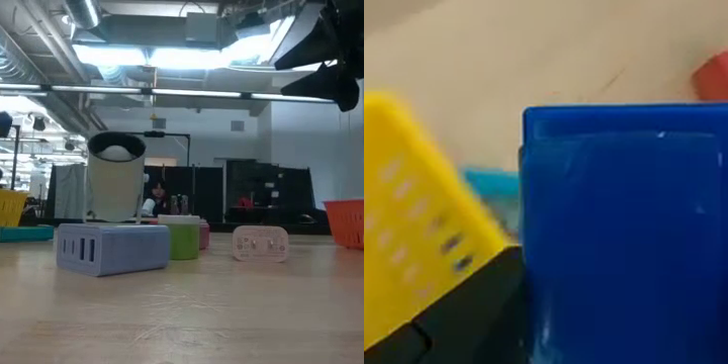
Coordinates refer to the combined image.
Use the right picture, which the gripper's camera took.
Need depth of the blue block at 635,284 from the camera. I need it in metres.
0.094 m or so.
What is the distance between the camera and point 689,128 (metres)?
I'd estimate 0.093 m.
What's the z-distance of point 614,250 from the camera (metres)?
It's about 0.094 m away.
